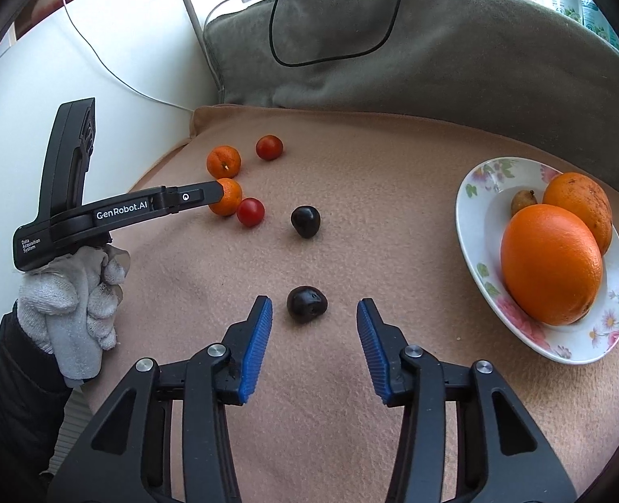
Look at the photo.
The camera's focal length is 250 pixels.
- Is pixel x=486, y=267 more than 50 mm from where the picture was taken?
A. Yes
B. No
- A
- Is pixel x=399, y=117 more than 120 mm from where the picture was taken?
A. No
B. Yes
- B
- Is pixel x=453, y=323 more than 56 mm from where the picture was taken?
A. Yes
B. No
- A
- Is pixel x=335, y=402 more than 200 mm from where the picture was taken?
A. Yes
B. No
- B
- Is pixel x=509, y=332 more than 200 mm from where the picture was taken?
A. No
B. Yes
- A
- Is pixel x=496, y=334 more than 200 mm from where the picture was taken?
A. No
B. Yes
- A
